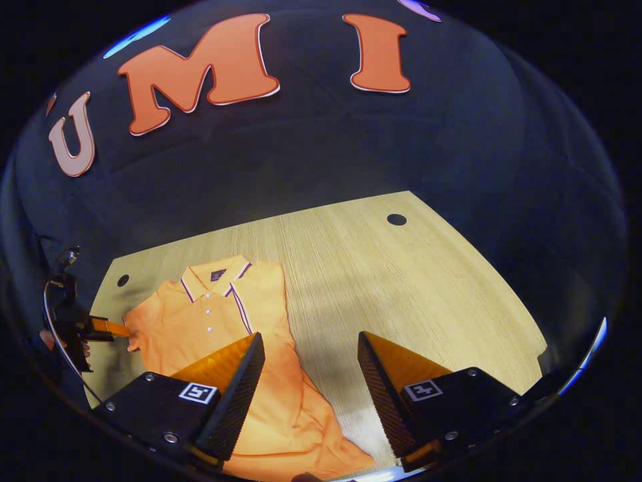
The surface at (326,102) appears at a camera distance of 37.4 centimeters.
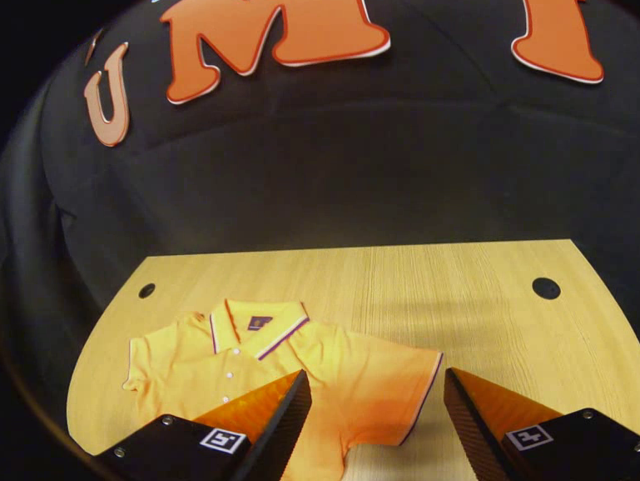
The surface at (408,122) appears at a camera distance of 31.6 centimeters.
